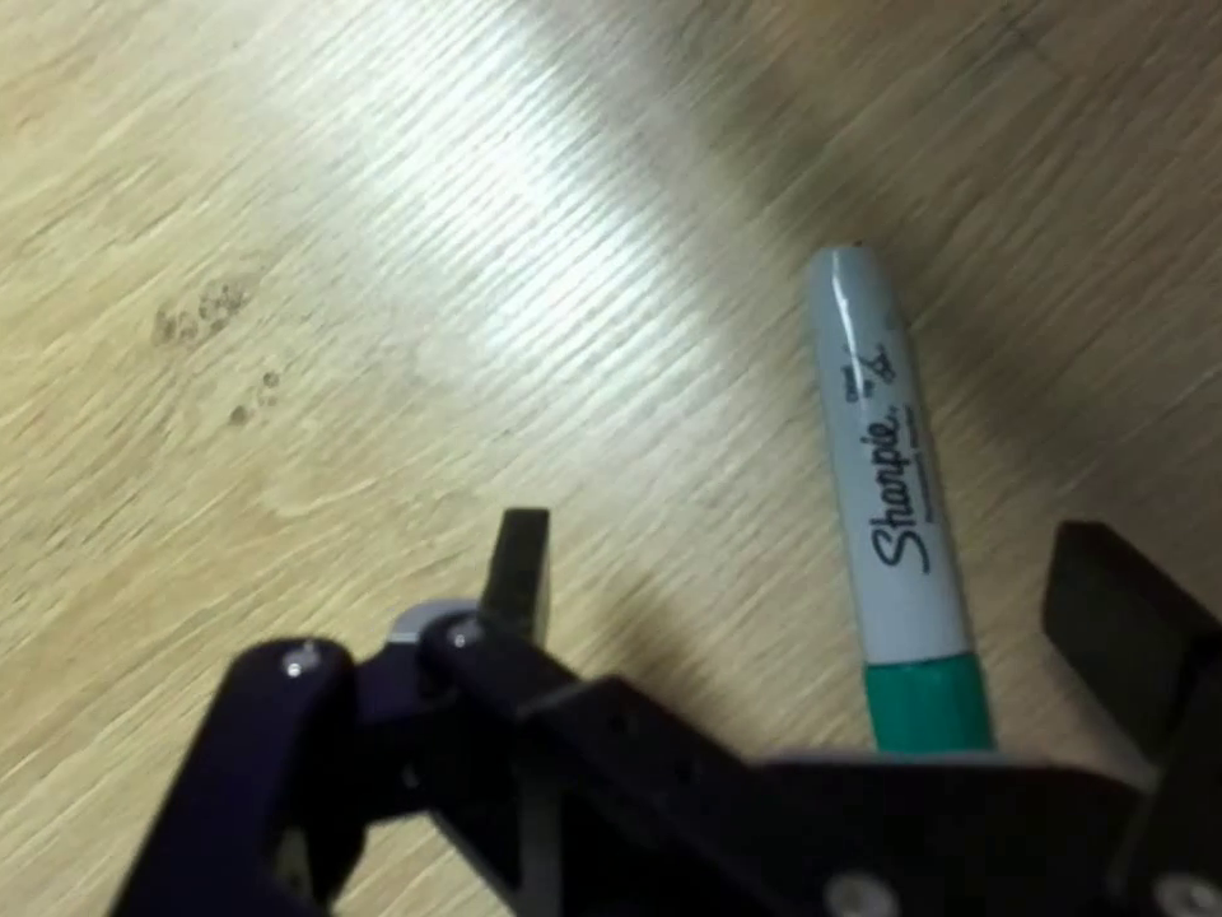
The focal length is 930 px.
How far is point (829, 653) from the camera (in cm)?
20.5
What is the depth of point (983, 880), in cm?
8.1
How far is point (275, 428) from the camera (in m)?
0.231
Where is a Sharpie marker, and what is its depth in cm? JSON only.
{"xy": [923, 676], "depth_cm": 19.2}
